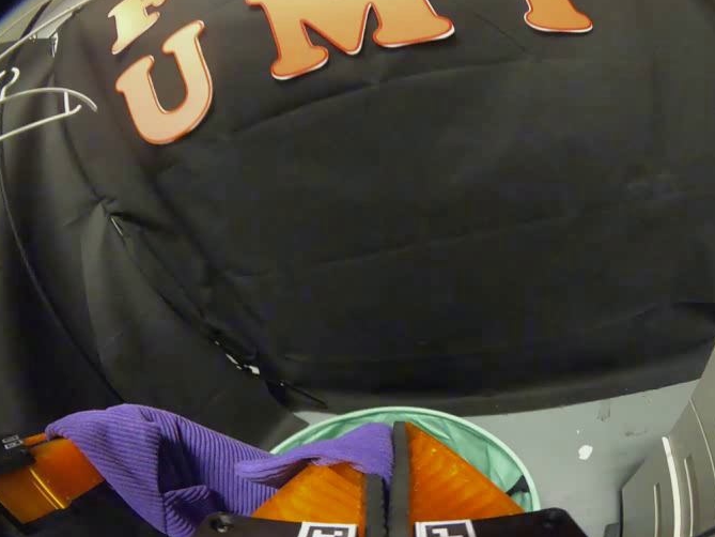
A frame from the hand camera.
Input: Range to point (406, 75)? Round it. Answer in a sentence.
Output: It's 0.55 m away.
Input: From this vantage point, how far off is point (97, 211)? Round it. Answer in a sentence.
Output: It's about 0.71 m away.
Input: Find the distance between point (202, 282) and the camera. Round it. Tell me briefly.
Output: Maybe 0.87 m.
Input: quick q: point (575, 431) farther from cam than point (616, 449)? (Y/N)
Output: Y
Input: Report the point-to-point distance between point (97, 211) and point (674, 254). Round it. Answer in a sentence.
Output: The distance is about 1.47 m.
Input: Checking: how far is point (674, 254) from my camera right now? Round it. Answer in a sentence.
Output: It's about 0.56 m away.
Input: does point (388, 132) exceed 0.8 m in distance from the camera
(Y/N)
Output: N
